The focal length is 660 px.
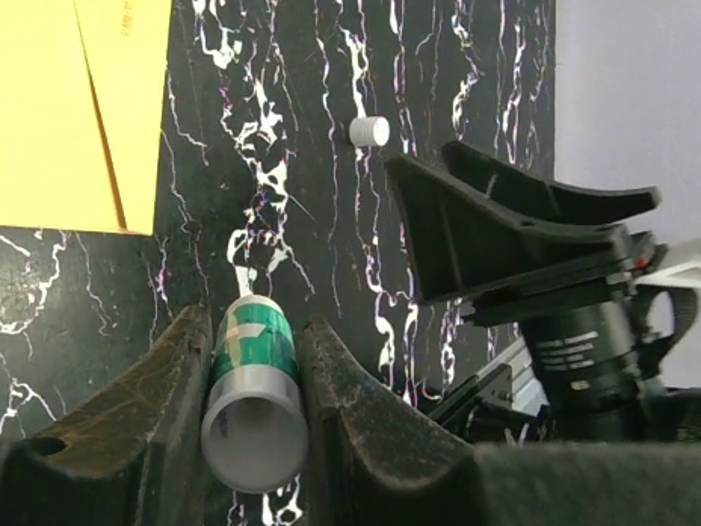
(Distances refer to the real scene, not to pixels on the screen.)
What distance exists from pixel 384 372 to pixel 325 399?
451 mm

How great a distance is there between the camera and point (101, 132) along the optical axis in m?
0.293

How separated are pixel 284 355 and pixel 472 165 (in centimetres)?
30.1

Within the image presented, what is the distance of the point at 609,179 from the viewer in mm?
805

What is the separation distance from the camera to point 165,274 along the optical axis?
339 mm

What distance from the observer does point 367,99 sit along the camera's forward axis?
476 mm

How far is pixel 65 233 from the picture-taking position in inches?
11.27

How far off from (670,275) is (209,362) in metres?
0.263

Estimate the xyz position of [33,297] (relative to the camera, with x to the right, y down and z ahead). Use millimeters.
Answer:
(-142, 15, 278)

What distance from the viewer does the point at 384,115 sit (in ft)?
1.626

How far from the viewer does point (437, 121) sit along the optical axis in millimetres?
562

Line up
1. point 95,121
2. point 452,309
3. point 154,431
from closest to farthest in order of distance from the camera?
point 154,431 → point 95,121 → point 452,309

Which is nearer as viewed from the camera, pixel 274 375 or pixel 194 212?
pixel 274 375

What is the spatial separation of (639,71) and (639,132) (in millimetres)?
66

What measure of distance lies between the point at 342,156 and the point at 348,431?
388mm

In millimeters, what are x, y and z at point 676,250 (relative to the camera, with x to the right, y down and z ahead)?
(153, -6, 329)

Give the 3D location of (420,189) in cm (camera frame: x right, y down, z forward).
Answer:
(3.5, -3.8, 34.4)

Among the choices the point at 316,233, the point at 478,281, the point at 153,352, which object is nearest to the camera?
the point at 153,352

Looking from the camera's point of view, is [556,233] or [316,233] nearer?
[556,233]

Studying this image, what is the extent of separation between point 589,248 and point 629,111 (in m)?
0.543

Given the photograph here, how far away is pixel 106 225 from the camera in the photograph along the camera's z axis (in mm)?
302

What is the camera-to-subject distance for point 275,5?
0.385 metres

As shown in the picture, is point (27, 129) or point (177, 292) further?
point (177, 292)
